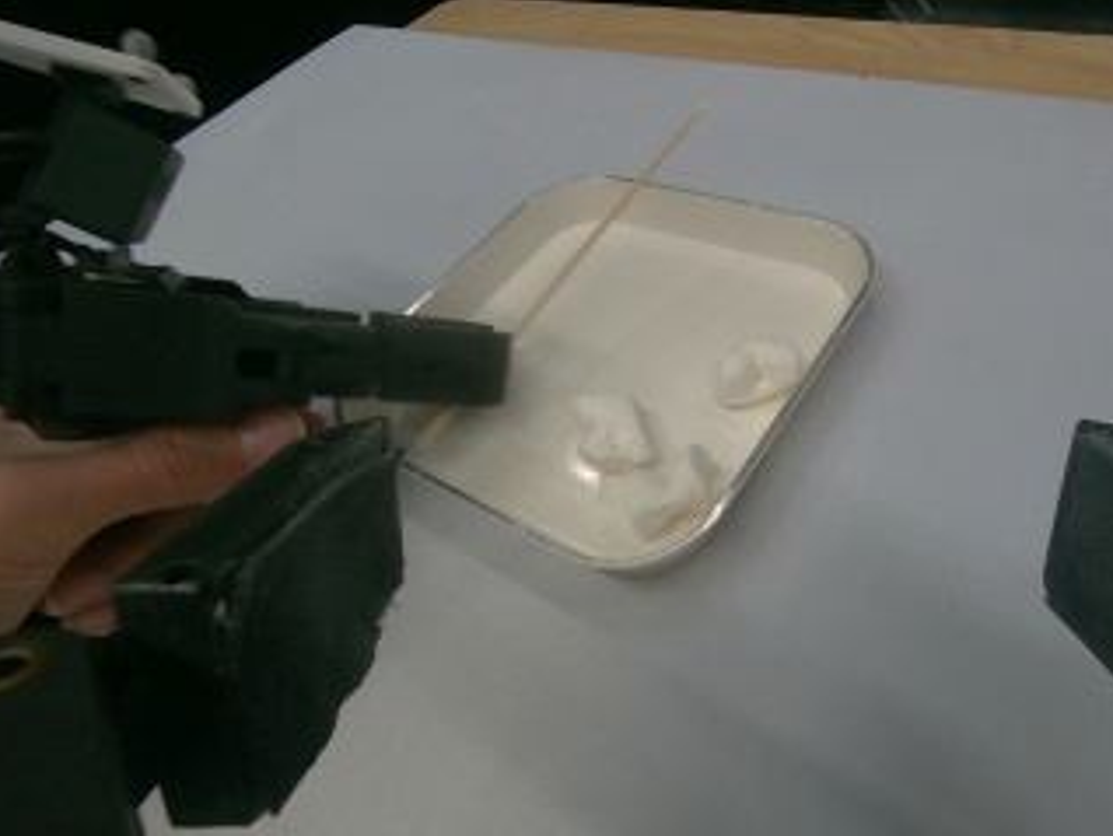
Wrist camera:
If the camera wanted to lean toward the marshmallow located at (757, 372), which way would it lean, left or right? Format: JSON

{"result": "right"}

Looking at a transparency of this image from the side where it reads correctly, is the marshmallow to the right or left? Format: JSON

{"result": "right"}

